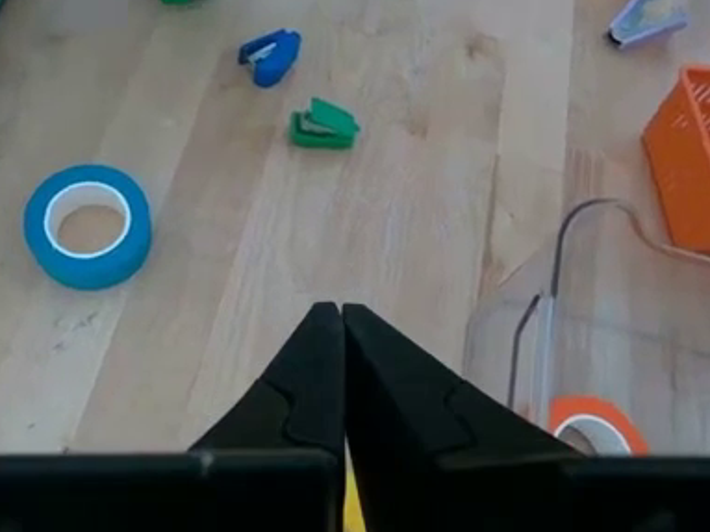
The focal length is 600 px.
If I drag the blue tape roll located at (x=88, y=184) straight toward the orange tape roll located at (x=583, y=414), which way does it move in the image, right or left?
right

If a robot used the blue tape roll located at (x=88, y=184)'s position as its estimate of where the orange tape roll located at (x=583, y=414) is, which way would that estimate be off in the image, right or left?
left

For a loop over y counting down from height-1 in top-left-origin pixel coordinates, which is reached first, the orange tape roll located at (x=583, y=414) or the blue tape roll located at (x=88, y=184)?
the orange tape roll

